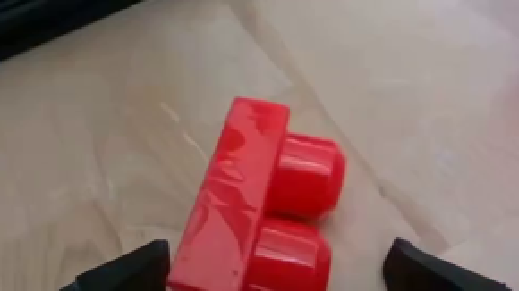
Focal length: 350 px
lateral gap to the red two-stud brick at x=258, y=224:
left by 0.8cm
